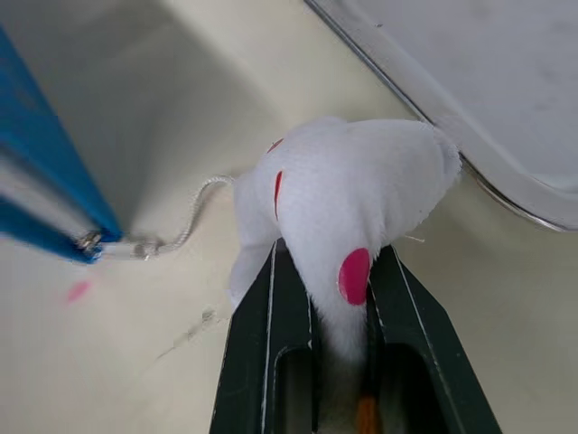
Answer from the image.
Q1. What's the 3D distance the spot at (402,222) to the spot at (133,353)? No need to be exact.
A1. ~11cm

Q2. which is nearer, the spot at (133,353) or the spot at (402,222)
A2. the spot at (402,222)

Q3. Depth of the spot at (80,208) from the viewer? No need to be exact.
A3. ~12cm

